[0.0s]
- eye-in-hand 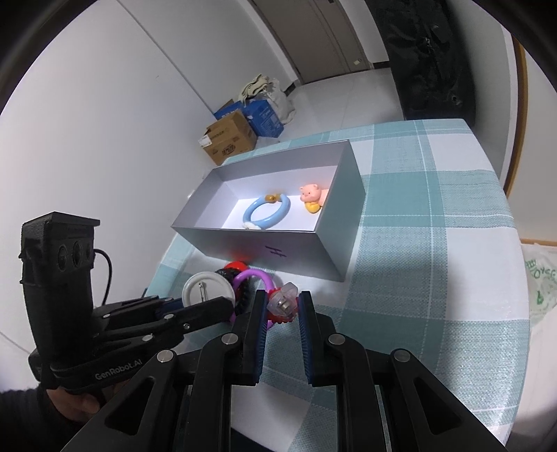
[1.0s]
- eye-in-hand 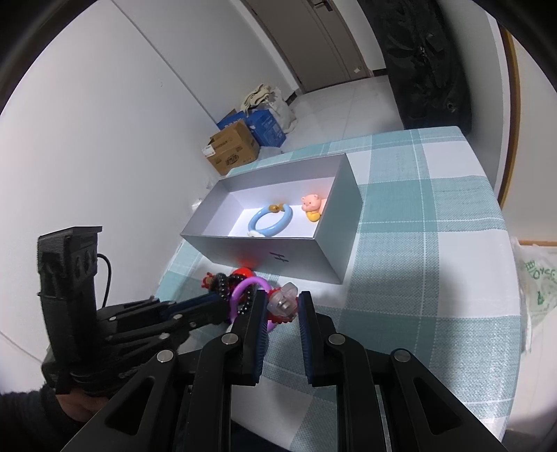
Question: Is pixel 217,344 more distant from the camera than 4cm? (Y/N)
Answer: Y

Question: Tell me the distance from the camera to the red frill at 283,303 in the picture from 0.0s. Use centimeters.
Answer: 12.5

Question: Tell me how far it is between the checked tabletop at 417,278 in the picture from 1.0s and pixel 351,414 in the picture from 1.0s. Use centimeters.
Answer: 13.0

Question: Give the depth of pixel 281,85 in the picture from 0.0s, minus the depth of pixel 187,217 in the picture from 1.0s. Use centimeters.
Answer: 73.0

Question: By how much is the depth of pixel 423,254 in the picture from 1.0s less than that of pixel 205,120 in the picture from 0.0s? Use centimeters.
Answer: 102.0

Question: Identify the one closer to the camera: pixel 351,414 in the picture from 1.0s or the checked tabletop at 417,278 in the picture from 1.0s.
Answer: pixel 351,414 in the picture from 1.0s

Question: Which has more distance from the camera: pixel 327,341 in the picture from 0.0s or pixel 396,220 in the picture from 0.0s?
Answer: pixel 396,220 in the picture from 0.0s

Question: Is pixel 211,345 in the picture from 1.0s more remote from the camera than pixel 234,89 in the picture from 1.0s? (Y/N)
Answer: N

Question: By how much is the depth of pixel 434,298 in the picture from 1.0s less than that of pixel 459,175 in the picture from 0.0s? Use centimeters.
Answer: 2.7

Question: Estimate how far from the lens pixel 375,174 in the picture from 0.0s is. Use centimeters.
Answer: 20.7

